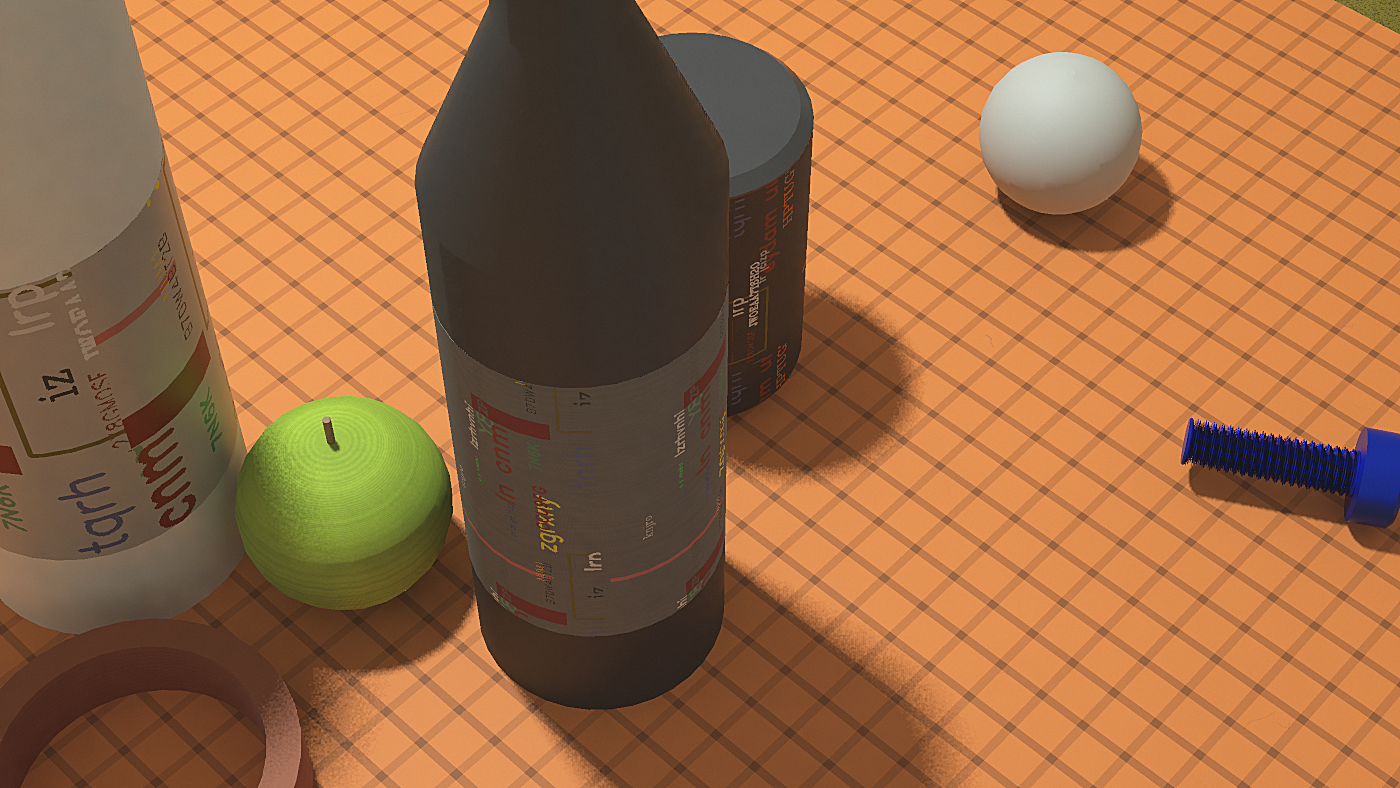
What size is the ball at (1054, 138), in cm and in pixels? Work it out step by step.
Real size ≈ 5.6 cm
Edges: (1002, 191), (1118, 75)
Size in pixels = √((1118 − 1002)² + (191 − 75)²) = 164 px
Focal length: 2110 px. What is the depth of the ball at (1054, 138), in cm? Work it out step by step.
Depth = focal length × real size ÷ size in pixels = 2110 × 5.6 ÷ 164 = 72.0 cm
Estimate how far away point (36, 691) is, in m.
0.605
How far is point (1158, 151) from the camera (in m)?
0.780
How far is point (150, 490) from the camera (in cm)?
60.5
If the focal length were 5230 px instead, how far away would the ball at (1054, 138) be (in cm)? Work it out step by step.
Depth = focal length × real size ÷ size in pixels = 5230 × 5.6 ÷ 164 = 178.6 cm
